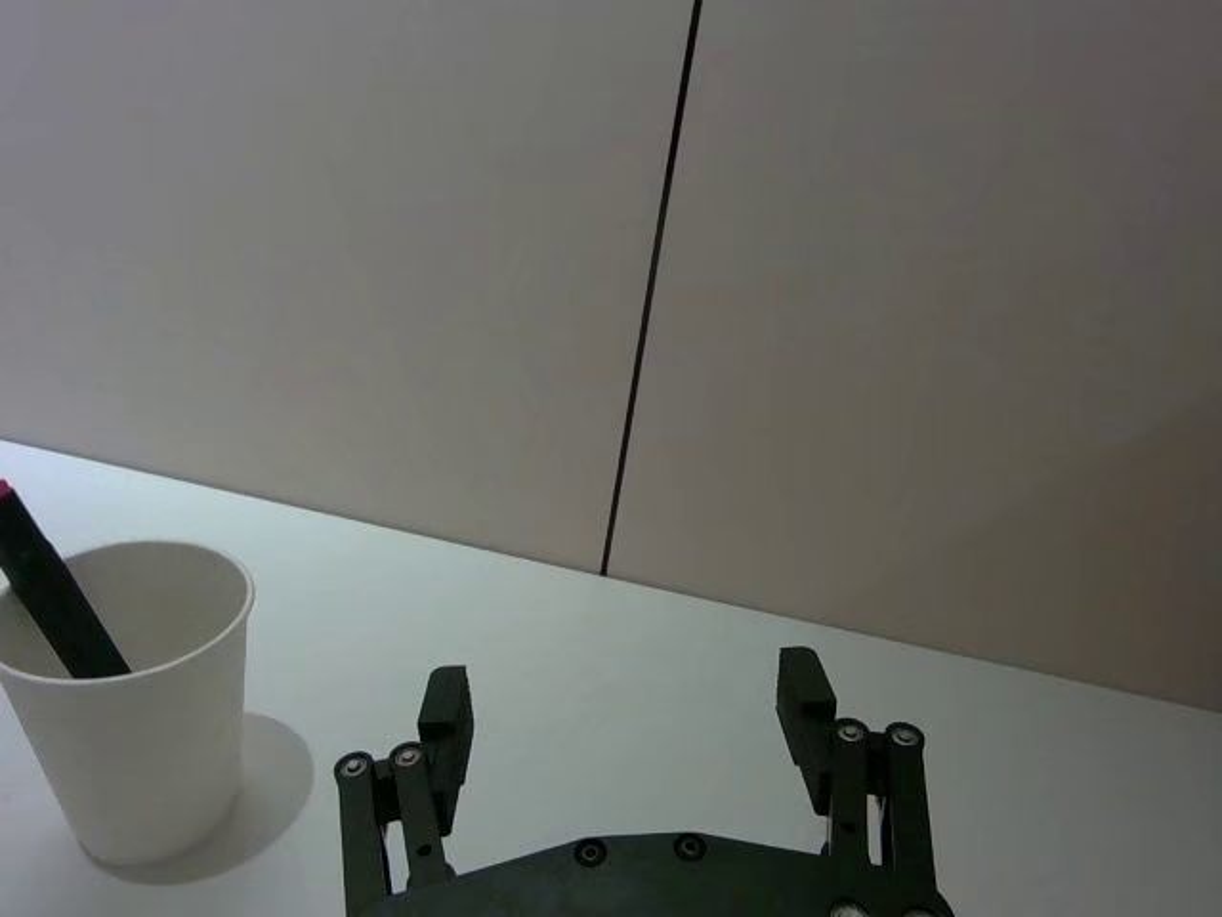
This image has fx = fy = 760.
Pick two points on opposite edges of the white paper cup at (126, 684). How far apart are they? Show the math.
Physical span ≈ 13.0 cm
Endpoints: (126, 543), (126, 864)
Span in the image = 864 - 543 = 321 px
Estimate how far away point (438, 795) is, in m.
0.140
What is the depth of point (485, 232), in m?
0.447
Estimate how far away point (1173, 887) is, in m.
0.367
